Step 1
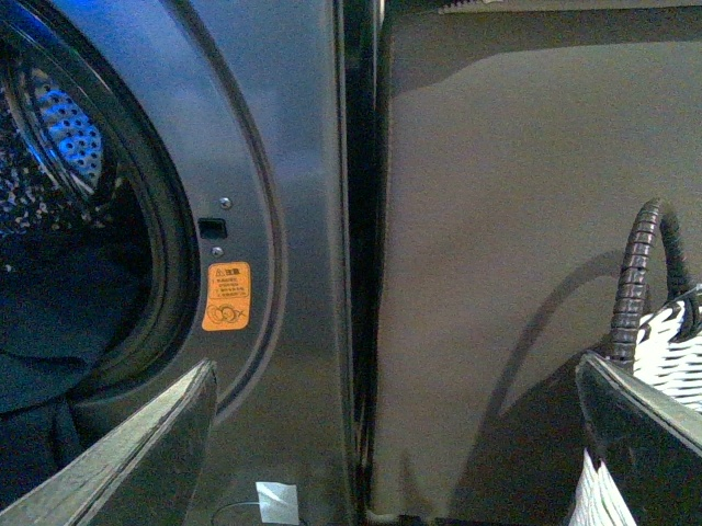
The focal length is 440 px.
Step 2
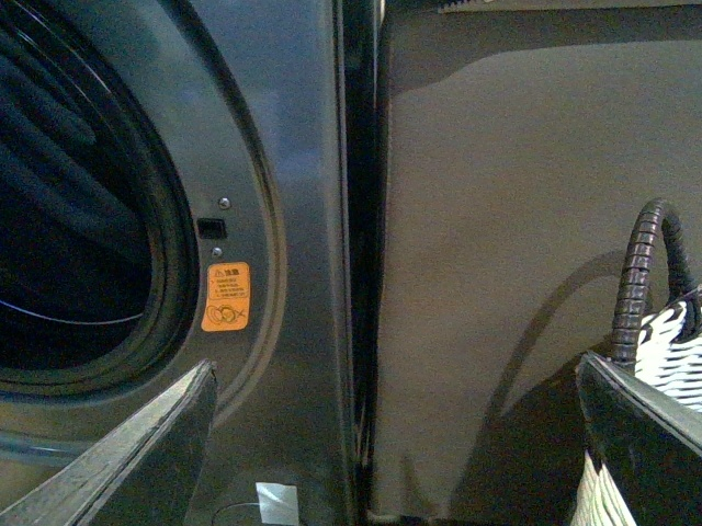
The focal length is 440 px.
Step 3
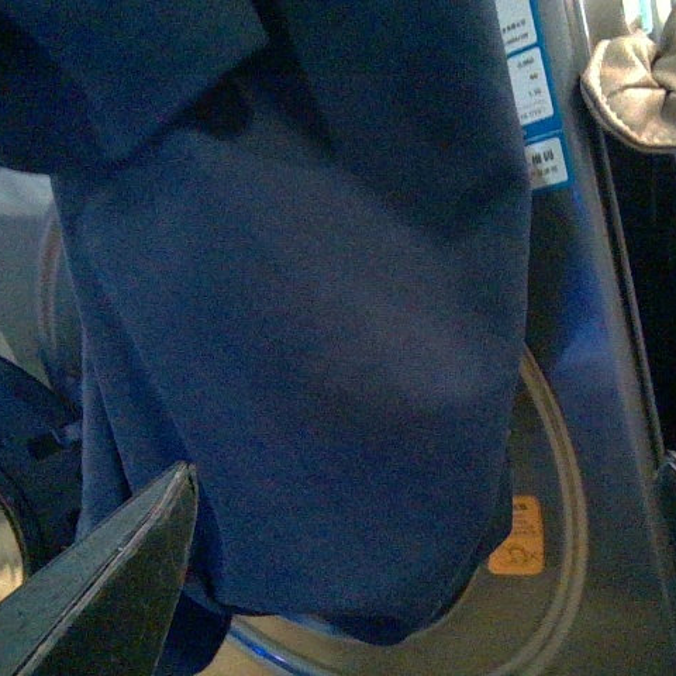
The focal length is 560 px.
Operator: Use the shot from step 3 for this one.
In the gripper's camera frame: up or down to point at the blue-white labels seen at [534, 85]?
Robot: up
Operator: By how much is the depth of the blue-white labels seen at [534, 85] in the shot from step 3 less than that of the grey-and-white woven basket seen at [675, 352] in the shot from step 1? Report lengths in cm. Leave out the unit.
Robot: 4.9
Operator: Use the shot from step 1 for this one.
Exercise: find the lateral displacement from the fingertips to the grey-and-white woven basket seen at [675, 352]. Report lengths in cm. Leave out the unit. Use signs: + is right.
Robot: 20.5
